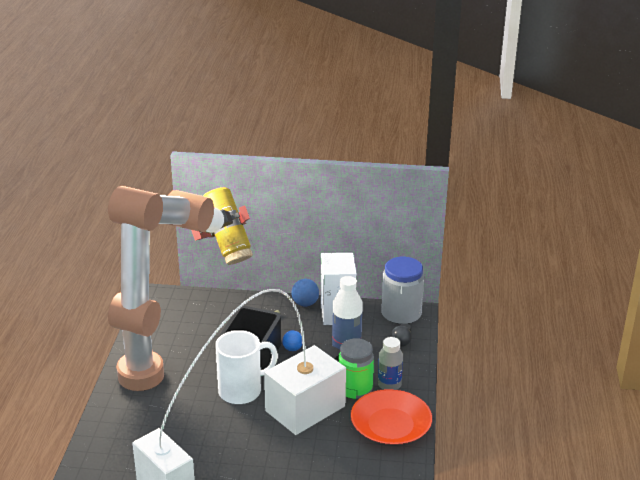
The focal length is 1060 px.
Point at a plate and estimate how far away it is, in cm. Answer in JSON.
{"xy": [391, 416], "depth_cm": 188.7}
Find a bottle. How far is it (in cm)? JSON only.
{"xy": [390, 365], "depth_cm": 192.1}
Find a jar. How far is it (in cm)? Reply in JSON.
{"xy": [231, 233], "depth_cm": 216.7}
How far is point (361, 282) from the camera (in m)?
2.62
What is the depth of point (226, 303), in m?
2.18
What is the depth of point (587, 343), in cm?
346.2
